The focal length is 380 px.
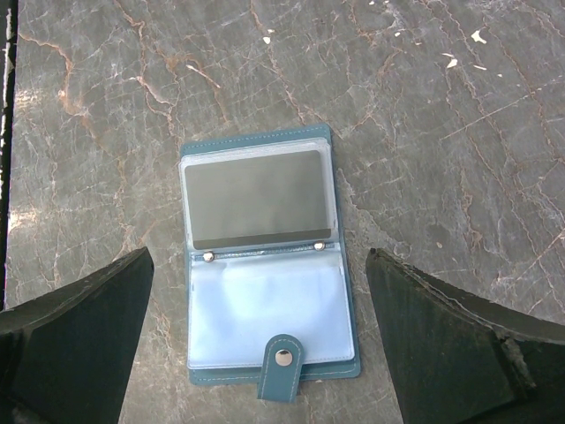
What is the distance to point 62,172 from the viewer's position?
27.6cm

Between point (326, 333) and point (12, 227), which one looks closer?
point (326, 333)

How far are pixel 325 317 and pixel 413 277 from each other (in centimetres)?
11.8

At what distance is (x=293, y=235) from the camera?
0.769 ft

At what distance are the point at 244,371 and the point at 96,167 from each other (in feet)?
0.59

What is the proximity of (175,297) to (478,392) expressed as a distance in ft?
0.67

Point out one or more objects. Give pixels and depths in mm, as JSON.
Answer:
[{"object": "teal card holder", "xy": [269, 266], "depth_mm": 236}, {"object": "dark card", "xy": [256, 199], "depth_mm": 234}]

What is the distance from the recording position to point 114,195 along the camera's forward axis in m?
0.27

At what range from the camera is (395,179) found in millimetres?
248

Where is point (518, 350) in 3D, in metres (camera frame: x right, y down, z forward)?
(0.039, 0.023, 0.064)

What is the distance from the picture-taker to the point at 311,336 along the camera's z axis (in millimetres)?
217

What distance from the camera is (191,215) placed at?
23.8cm

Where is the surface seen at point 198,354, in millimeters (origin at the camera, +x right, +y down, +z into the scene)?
(-49, 83, 218)

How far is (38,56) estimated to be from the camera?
30.0cm

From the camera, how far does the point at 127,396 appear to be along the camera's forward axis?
0.24 metres

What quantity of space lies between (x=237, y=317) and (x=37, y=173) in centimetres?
19.1

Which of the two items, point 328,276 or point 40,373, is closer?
point 40,373

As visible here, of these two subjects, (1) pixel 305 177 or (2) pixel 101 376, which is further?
(1) pixel 305 177
